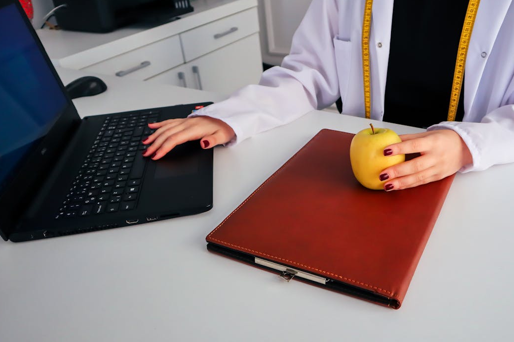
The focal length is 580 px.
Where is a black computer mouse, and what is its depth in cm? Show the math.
Pixel: (85, 87)
Opposite edges: (66, 90), (106, 84)
Size in pixels = sqrt((106 - 66)**2 + (90 - 84)**2) = 40 px
Physical size ~ 7.7 cm
Distance from the camera = focal length * physical size / size in pixels = 580 * 7.7 / 40 = 111.7 cm
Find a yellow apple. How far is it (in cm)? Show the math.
Pixel: (372, 155)
Opposite edges: (365, 187), (379, 127)
Size in pixels = sqrt((379 - 365)**2 + (187 - 127)**2) = 62 px
Physical size ~ 7.7 cm
Distance from the camera = focal length * physical size / size in pixels = 580 * 7.7 / 62 = 72.0 cm
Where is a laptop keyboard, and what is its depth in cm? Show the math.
Pixel: (111, 168)
Opposite edges: (80, 217), (145, 111)
Size in pixels = sqrt((145 - 80)**2 + (217 - 111)**2) = 124 px
Physical size ~ 17.3 cm
Distance from the camera = focal length * physical size / size in pixels = 580 * 17.3 / 124 = 80.9 cm
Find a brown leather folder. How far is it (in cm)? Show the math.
Pixel: (333, 224)
Opposite edges: (230, 215), (428, 235)
Size in pixels = sqrt((428 - 230)**2 + (235 - 215)**2) = 199 px
Physical size ~ 23.7 cm
Distance from the camera = focal length * physical size / size in pixels = 580 * 23.7 / 199 = 69.1 cm
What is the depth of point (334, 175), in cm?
78.0
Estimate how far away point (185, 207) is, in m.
0.74
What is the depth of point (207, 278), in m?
0.66
